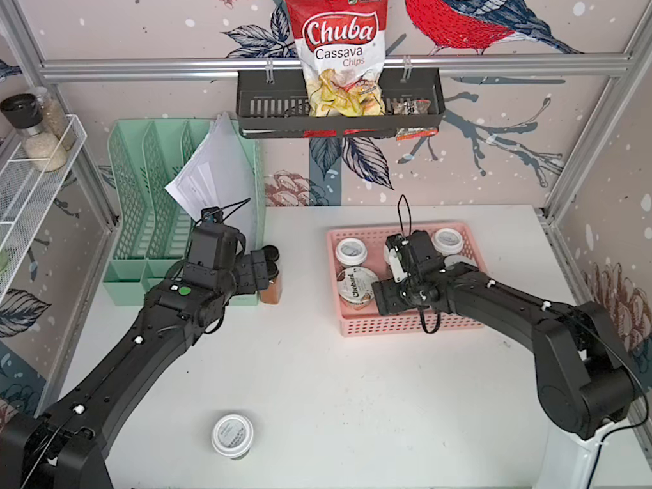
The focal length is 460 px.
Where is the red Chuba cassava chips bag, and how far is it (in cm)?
(342, 81), 87.0 cm
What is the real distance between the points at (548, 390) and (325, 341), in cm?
51.6
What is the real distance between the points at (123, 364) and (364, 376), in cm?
55.8
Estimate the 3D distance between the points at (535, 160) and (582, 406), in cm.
84.2
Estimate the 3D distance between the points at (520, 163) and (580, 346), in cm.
75.5
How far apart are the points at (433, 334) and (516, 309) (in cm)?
25.4
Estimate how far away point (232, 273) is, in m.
0.727
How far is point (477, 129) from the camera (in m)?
1.125
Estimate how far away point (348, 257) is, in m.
1.050
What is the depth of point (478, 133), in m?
1.132
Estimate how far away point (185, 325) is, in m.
0.562
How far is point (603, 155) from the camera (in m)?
1.083
